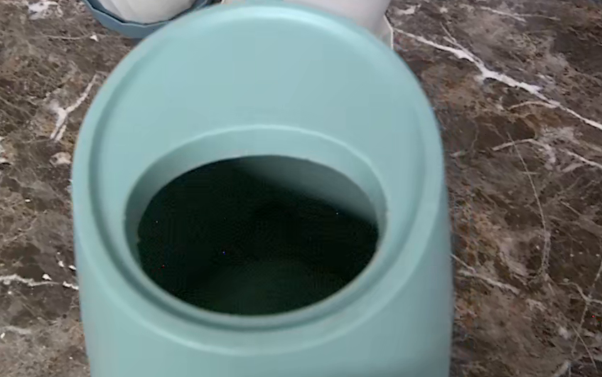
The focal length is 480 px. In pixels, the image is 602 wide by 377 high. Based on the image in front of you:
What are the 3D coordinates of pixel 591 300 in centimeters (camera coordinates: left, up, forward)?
(-22.5, -8.2, 40.7)

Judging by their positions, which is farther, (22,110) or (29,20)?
(29,20)

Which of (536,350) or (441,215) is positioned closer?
(441,215)

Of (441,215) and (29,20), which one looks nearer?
(441,215)

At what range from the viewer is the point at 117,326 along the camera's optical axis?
0.07m

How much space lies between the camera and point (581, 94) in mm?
496

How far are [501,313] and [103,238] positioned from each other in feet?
1.22

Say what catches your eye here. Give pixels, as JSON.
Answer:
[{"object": "upright teal watering can", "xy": [259, 215]}]

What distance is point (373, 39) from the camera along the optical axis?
86 millimetres

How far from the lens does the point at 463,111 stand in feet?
1.53

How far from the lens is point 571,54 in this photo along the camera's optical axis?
20.38 inches

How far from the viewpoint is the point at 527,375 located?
373 mm

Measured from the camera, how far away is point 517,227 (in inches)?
16.62

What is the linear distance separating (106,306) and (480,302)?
0.36 meters

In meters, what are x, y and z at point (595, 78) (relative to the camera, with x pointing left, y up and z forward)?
(-0.287, 0.102, 0.509)

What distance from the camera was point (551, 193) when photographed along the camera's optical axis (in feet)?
1.45

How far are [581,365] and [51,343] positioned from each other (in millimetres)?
386

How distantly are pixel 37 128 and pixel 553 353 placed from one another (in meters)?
0.44
